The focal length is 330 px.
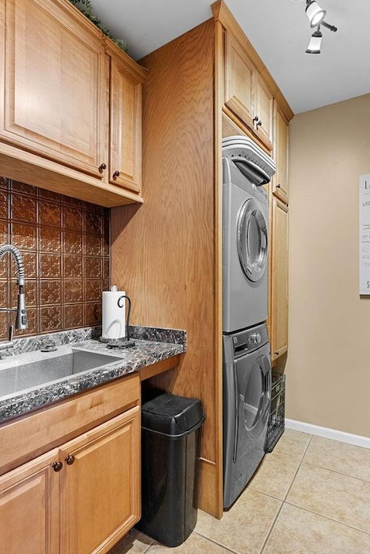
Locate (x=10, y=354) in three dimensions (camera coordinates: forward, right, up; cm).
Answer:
(159, -84, -37)

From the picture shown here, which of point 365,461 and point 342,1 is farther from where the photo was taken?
point 365,461

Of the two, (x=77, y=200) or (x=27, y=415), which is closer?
(x=27, y=415)

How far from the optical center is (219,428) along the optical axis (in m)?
1.71

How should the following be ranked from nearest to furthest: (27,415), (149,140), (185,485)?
(27,415) < (185,485) < (149,140)

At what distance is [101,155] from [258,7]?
1109 mm

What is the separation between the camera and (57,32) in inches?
58.0

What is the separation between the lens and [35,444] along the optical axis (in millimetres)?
1054

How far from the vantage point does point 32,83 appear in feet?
4.49

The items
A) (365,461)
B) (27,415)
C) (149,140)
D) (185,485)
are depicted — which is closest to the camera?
(27,415)

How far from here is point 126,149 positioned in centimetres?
186

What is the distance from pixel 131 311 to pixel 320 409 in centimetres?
183

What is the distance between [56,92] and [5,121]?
0.33 m

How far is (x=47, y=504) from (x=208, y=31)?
2.22 meters

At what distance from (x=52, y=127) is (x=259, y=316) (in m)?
1.54

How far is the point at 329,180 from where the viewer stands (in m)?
2.67

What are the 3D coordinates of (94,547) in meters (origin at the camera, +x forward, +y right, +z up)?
(1.27, -0.35, -1.05)

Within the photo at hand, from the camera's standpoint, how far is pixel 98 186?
1.69 m

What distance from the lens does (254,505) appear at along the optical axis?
6.06ft

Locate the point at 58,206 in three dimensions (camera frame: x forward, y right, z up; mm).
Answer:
(1865, -718, 398)

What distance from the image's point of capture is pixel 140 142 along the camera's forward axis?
6.40 ft

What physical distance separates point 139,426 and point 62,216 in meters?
1.21

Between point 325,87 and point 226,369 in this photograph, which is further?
point 325,87
